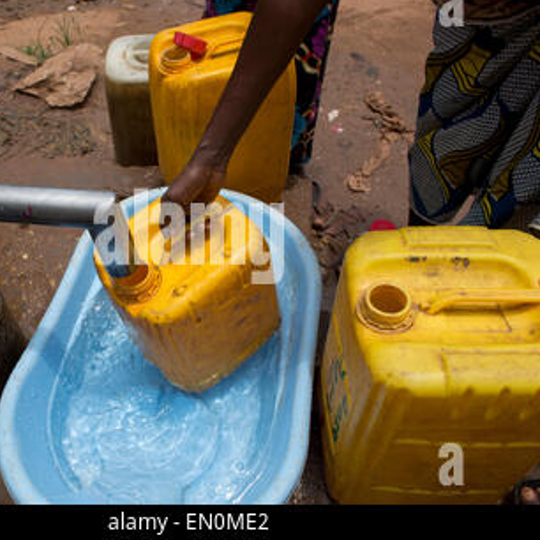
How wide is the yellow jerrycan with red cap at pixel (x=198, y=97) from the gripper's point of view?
301 mm.
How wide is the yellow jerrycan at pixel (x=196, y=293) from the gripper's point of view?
247 mm.
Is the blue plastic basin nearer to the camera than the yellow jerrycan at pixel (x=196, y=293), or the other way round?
The yellow jerrycan.
